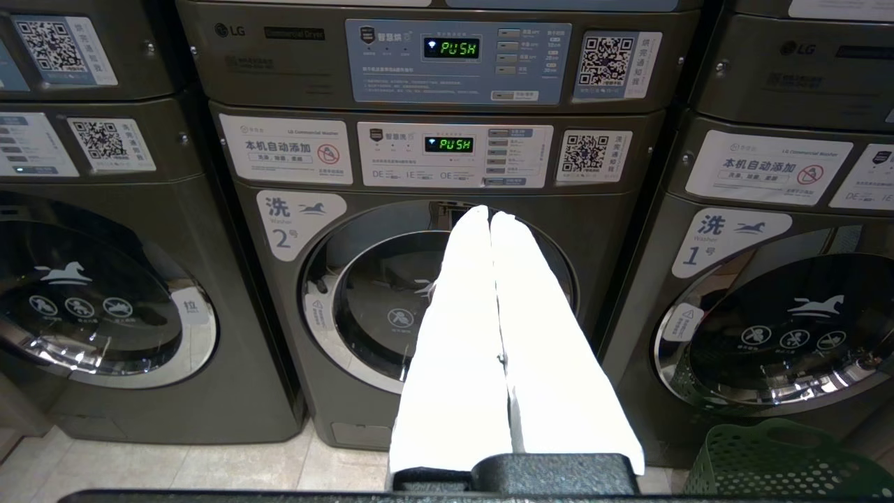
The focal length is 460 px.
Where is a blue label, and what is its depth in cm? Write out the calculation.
Position in the image: (423, 61)
Edges: (350, 59), (565, 64)
Size in pixels = sqrt((565 - 350)**2 + (64 - 59)**2) = 215 px
Physical size ~ 28.0 cm
Depth = focal length * physical size / size in pixels = 460 * 28.0 / 215 = 59.9 cm
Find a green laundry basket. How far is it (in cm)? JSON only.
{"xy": [777, 458], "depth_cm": 103.2}
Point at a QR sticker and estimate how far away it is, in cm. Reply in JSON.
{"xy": [110, 138], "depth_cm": 68.8}
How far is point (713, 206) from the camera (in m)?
0.717
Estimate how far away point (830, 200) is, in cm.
68.5
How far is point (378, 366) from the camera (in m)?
1.017
